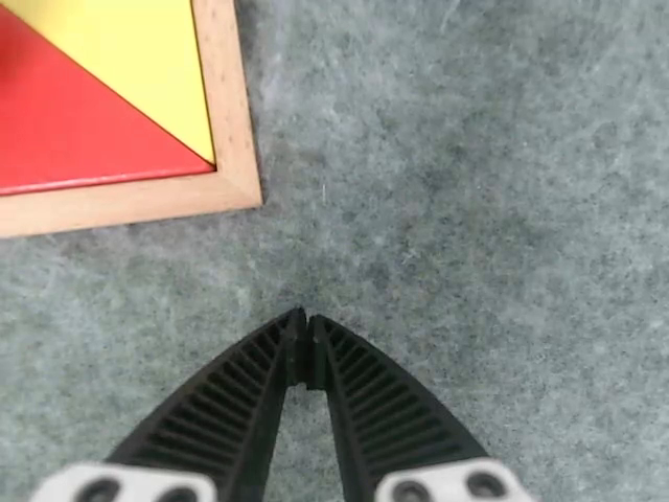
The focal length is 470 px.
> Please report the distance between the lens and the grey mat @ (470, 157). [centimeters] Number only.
13.7
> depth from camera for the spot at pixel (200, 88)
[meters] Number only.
0.118
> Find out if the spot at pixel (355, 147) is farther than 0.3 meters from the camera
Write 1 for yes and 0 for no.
0
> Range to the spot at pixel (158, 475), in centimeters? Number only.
7.3
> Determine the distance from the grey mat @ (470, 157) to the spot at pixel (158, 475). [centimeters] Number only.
11.1
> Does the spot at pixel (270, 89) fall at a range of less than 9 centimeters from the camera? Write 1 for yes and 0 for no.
0
